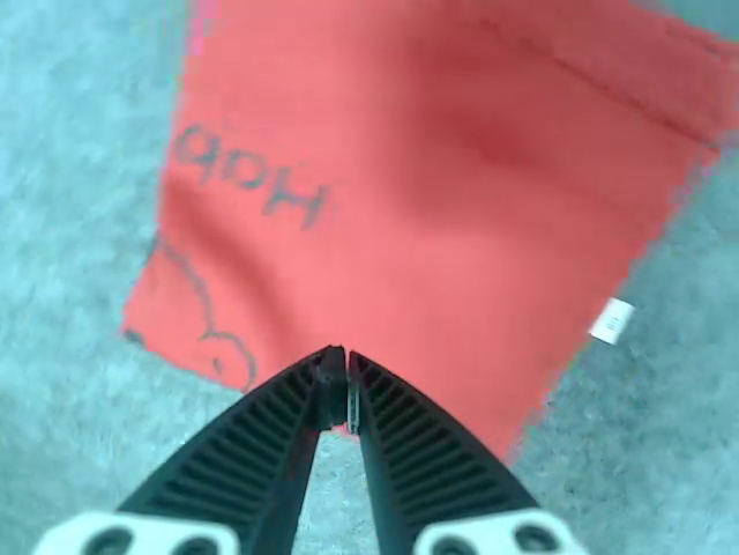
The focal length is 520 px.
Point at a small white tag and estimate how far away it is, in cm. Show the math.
Pixel: (611, 320)
Endpoints: (601, 340), (623, 301)
Apparent size = √((623 − 601)² + (340 − 301)²) = 45 px
Actual size ≈ 1.7 cm
Distance = focal length × actual size ÷ apparent size = 520 × 1.7 ÷ 45 = 19.6 cm
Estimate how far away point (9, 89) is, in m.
0.174
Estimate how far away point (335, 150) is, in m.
0.178
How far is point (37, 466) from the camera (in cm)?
23.1
